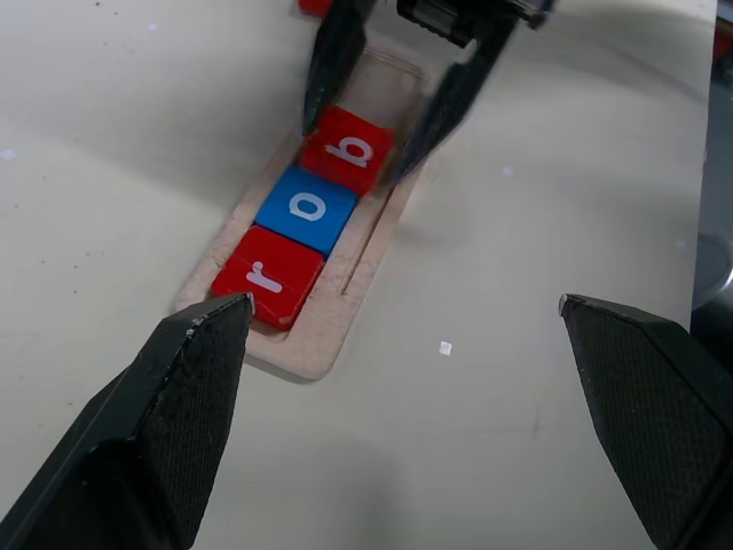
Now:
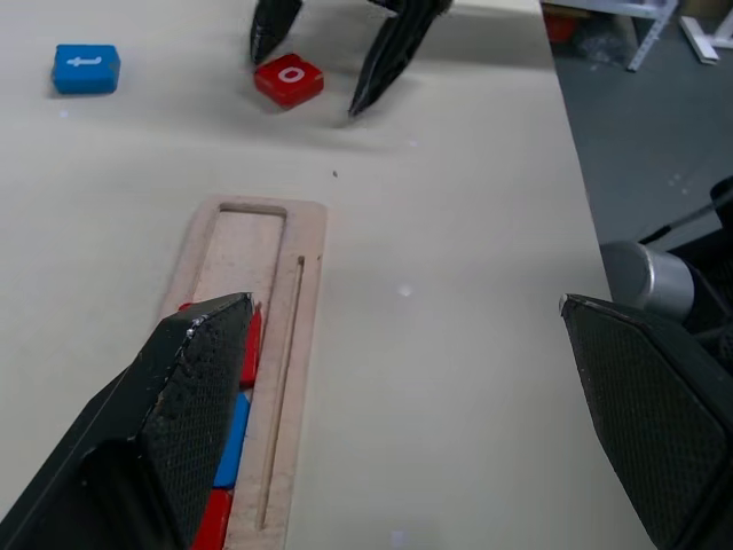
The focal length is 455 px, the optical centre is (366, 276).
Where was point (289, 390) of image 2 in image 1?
[393, 198]
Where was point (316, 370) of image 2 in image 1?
[419, 193]
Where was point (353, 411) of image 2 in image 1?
[441, 234]
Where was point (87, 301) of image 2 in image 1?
[247, 79]
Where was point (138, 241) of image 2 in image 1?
[297, 47]
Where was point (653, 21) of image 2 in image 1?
out of view
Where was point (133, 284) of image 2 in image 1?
[286, 78]
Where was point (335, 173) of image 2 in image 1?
hidden
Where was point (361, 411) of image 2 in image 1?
[448, 236]
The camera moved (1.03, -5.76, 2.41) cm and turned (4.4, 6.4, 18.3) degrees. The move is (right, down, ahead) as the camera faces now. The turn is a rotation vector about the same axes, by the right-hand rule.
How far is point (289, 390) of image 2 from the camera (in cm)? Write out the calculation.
Same point in image 1: (393, 198)
Lens distortion: small
With the camera's turn undone = (393, 198) rotated by (-4.4, -6.4, -18.3) degrees = (323, 236)
Shift in y = 236 - 390 = -154 px
Pixels from centre = 236 - 276 = -40 px
Depth = (focal length * move down - pixels from centre * move ahead) / shift = (455 * (-5.76) - (-40) * 2.41) / (-154) = (-2620.8 - (-96.4)) / (-154) = -2524.4 / (-154) = 16.4 cm
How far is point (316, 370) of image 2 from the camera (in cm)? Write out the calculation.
Same point in image 1: (419, 193)
Lens distortion: small
With the camera's turn undone = (419, 193) rotated by (-4.4, -6.4, -18.3) degrees = (346, 224)
Shift in y = 224 - 370 = -146 px
Pixels from centre = 224 - 276 = -52 px
Depth = (focal length * move down - pixels from centre * move ahead) / shift = (455 * (-5.76) - (-52) * 2.41) / (-146) = (-2620.8 - (-125.32)) / (-146) = -2495.48 / (-146) = 17.1 cm
